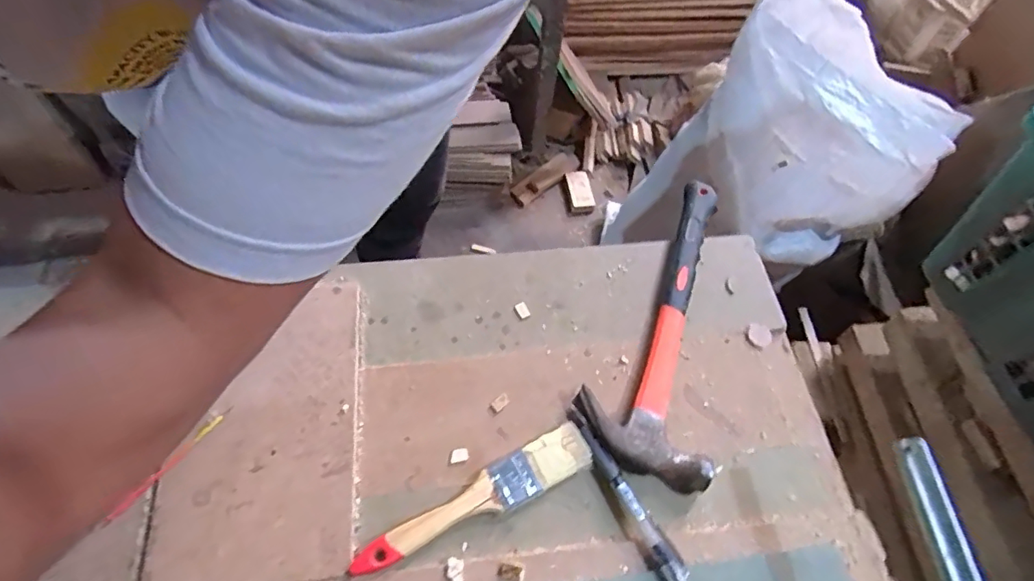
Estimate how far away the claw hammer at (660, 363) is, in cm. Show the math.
Opposite edges: (688, 183), (686, 494)
Physical size across the view ~ 25.2 cm
Size in the image = sqrt((688 - 686)**2 + (494 - 183)**2) = 311 px
Focal length ~ 550 px
Depth = focal length * physical size / size in the image = 550 * 25.2 / 311 = 44.6 cm
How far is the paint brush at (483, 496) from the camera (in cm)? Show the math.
Opposite edges: (351, 575), (583, 439)
Physical size across the view ~ 18.0 cm
Size in the image = sqrt((583 - 351)**2 + (575 - 439)**2) = 269 px
Depth = focal length * physical size / size in the image = 550 * 18.0 / 269 = 36.8 cm
